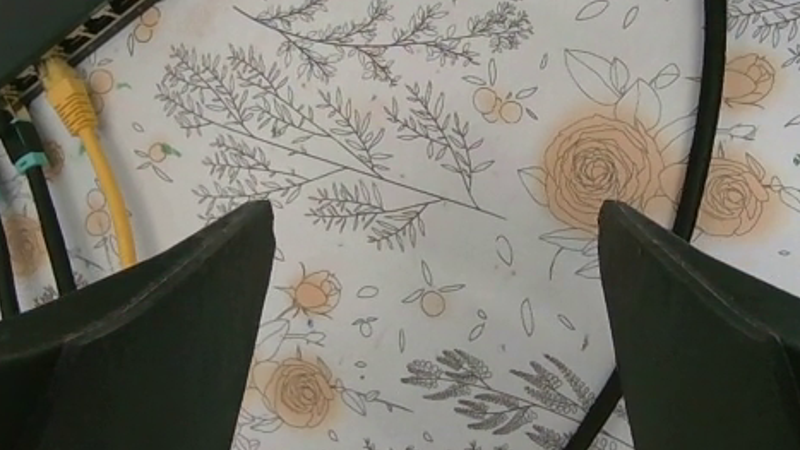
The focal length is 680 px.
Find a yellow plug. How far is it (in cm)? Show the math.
Position in the image: (65, 89)
Edges: (51, 59), (134, 243)
Apparent size = sqrt((134 - 51)^2 + (243 - 59)^2) = 202 px
Real size: about 8.5 cm
Distance from the camera = focal length * real size / apparent size = 680 * 8.5 / 202 = 28.6 cm
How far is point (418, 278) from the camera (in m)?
0.249
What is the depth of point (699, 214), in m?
0.225
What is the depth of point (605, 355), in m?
0.231
